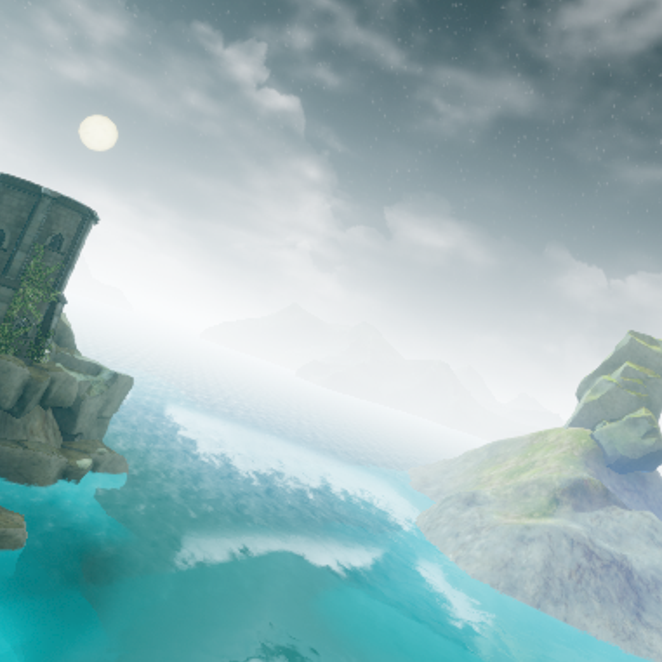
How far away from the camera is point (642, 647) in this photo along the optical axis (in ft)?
118

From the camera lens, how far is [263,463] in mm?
77959

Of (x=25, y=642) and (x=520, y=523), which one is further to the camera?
(x=520, y=523)

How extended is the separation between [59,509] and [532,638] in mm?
28299

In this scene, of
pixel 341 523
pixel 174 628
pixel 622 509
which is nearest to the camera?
pixel 174 628

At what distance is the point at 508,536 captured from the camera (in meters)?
42.6

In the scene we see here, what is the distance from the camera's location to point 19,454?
29.8 meters

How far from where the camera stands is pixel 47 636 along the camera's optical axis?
2485cm

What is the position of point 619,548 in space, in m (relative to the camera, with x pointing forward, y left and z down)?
(43.83, -21.44, 15.66)

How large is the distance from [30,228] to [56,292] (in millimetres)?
4265

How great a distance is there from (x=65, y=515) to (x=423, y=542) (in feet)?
86.4

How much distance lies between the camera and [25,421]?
107ft

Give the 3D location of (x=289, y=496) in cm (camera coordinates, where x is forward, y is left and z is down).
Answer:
(7163, 498, 1937)

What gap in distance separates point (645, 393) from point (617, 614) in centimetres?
3574

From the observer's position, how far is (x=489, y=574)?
4011 cm

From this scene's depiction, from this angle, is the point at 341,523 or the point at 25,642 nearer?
the point at 25,642

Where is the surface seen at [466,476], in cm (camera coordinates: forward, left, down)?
(6859, -1603, 1655)

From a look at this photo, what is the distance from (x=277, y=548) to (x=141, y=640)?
1461 cm

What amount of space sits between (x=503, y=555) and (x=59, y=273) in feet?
115

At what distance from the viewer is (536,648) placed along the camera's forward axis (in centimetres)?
3493

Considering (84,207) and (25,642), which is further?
(84,207)

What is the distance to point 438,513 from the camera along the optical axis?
48.9 m

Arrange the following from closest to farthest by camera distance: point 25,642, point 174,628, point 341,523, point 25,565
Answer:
point 25,642 → point 25,565 → point 174,628 → point 341,523
